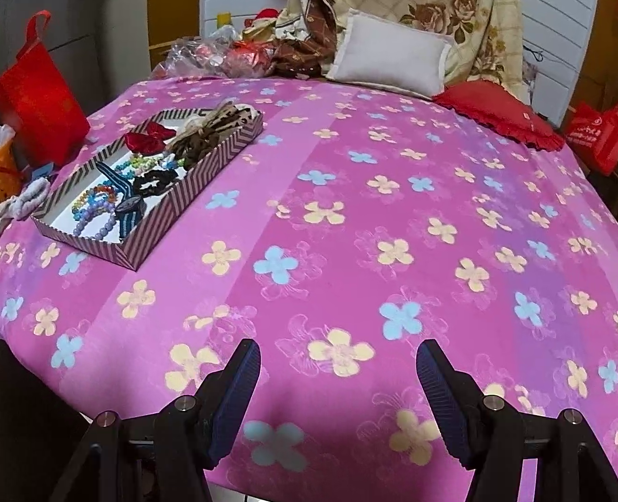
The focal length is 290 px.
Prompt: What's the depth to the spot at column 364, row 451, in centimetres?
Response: roughly 15.1 centimetres

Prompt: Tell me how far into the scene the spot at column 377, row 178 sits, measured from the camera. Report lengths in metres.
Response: roughly 0.370 metres

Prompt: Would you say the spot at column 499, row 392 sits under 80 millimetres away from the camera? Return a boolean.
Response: false

